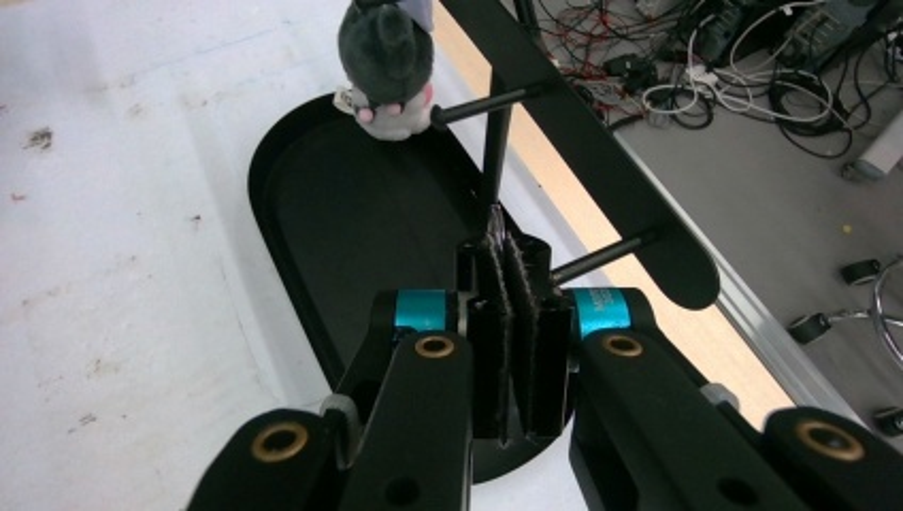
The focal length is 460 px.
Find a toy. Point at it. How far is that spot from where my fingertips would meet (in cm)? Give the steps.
Where the fingertips would meet: at (487, 281), depth ~ 11.2 cm
Toy: at (386, 26), depth ~ 23.1 cm
Ahead = object depth - fingertip depth = 23.1 - 11.2 = 11.9 cm
Right of the fingertips ~ -4.1 cm
Down from the fingertips ~ -12.1 cm
Total distance = sqrt(ahead**2 + right**2 + down**2) = sqrt(11.9**2 + (-4.1)**2 + (-12.1)**2) = 17.5 cm
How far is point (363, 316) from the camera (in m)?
0.316
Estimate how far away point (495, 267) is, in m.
0.096
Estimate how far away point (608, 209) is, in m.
0.154
